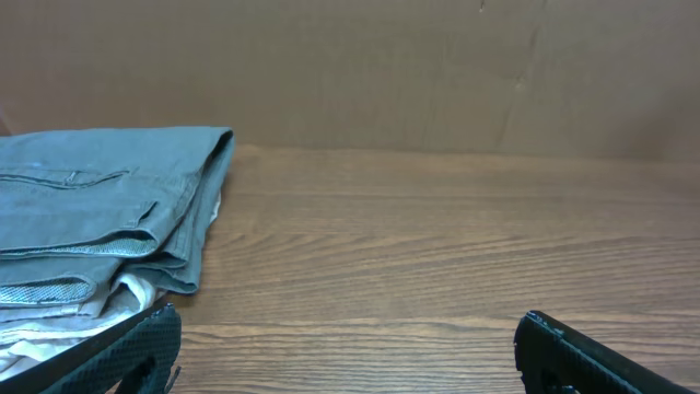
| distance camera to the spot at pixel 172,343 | 4 inches |
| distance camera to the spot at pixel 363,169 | 22 inches |
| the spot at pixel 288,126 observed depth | 23 inches |
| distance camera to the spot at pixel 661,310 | 14 inches |
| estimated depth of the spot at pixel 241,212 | 17 inches |
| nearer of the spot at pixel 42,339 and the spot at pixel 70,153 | The spot at pixel 42,339 |
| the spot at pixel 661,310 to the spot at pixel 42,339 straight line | 21 inches |
